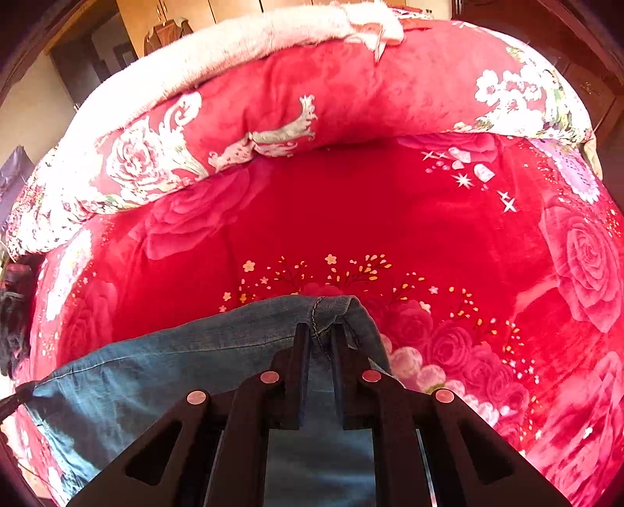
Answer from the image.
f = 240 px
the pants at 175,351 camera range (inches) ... 5.6
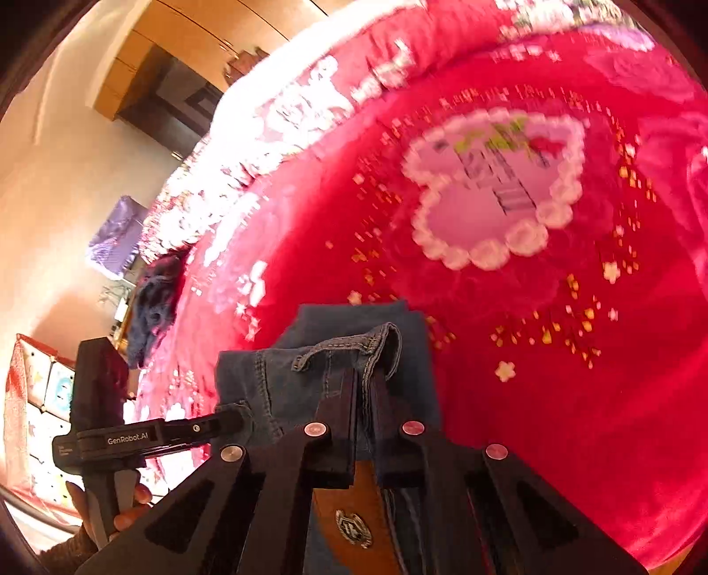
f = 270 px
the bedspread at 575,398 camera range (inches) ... 4.4
